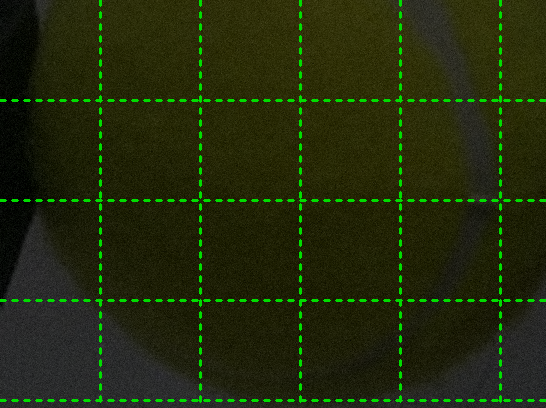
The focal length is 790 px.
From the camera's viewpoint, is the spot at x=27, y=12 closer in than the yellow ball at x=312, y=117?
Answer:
Nope
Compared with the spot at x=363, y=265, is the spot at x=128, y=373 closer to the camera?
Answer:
Nope
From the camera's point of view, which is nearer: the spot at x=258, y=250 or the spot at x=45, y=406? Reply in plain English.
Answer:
I'd say the spot at x=258, y=250.
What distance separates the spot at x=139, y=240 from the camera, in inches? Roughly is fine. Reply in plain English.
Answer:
It's about 4 in away.
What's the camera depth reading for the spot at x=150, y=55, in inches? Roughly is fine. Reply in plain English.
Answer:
Close to 3 in.
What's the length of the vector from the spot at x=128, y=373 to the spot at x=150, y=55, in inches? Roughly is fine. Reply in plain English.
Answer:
That's roughly 7 in.
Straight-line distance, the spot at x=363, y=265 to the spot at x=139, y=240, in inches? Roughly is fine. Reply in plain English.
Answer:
Somewhere around 1 in.
